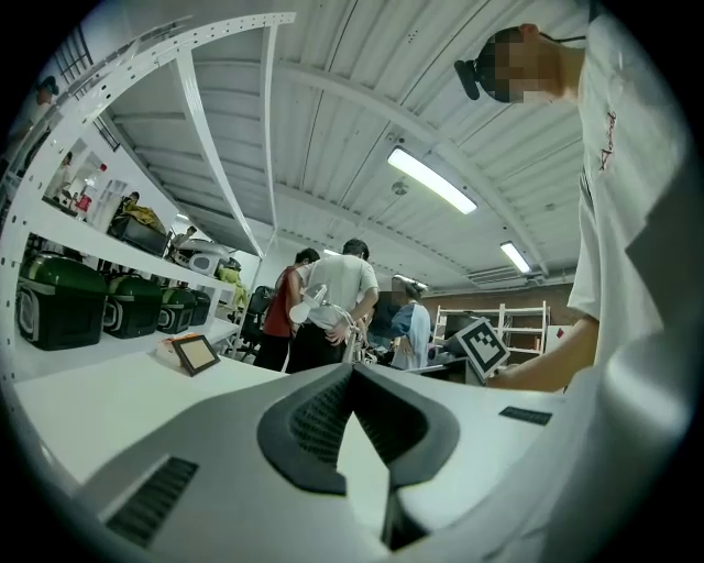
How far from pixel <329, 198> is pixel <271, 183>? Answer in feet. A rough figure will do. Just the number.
6

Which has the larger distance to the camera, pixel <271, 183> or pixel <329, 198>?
pixel <329, 198>

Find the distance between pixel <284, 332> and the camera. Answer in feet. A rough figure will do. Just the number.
4

